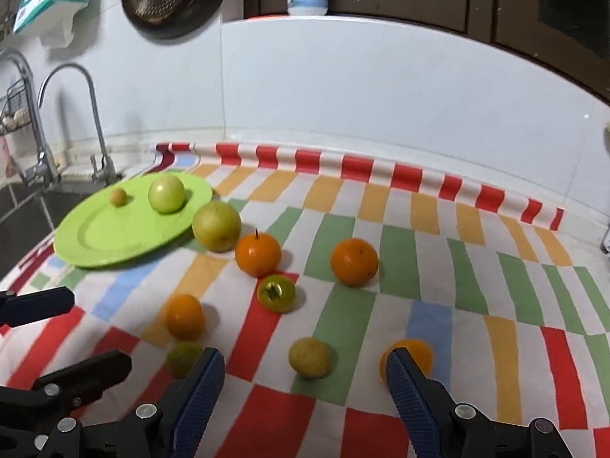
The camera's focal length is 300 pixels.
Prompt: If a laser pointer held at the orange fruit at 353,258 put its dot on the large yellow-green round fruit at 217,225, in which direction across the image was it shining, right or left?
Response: left

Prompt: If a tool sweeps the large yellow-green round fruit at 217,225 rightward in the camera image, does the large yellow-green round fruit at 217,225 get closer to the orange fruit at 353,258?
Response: yes

